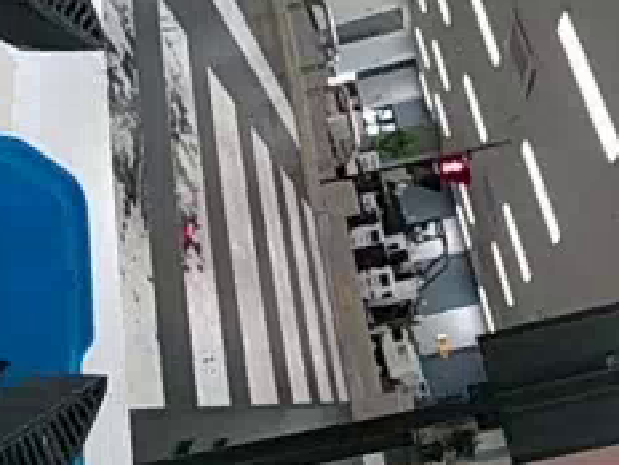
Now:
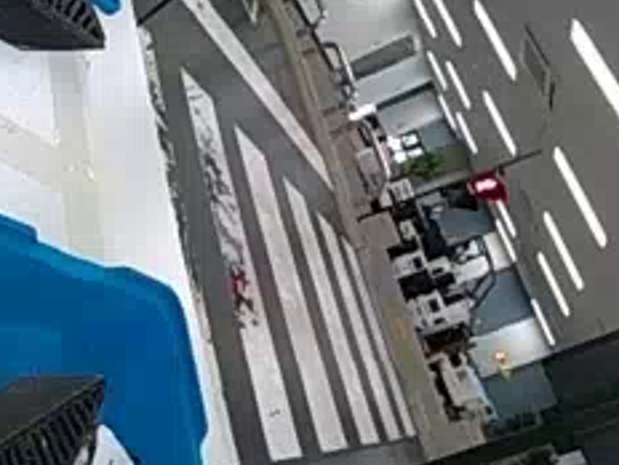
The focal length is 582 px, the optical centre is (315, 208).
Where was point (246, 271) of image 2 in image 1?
[199, 215]
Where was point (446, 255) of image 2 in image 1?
[404, 232]
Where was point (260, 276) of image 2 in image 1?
[212, 223]
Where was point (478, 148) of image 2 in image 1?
[451, 131]
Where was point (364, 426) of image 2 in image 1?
[297, 385]
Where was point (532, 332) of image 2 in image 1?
[475, 319]
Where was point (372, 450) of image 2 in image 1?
[302, 409]
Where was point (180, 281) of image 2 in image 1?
[102, 187]
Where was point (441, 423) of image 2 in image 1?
[375, 393]
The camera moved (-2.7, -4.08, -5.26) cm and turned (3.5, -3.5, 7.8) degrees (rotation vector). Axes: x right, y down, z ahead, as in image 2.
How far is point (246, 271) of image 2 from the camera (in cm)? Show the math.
Match in image 1: (199, 215)
Lens distortion: small
With the camera's turn undone = (199, 215) rotated by (-3.5, 3.5, -7.8) degrees = (240, 263)
Disparity in y = 263 − 271 = -8 px, too small to triangulate
Estimated depth ≈ 317.8 cm
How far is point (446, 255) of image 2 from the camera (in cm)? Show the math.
Match in image 1: (404, 232)
Lens distortion: small
With the camera's turn undone = (404, 232) rotated by (-3.5, 3.5, -7.8) degrees = (446, 253)
Disparity in y = 253 − 255 = -2 px, too small to triangulate
Estimated depth ≈ 962.2 cm
